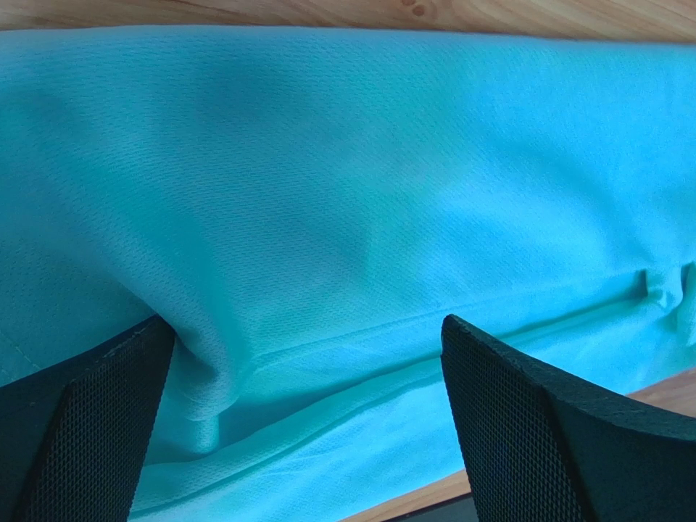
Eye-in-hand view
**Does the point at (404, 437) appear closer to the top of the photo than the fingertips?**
no

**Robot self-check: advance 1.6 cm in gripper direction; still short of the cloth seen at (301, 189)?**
yes

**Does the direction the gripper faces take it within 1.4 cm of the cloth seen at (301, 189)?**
no

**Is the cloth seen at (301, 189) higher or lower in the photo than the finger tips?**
higher

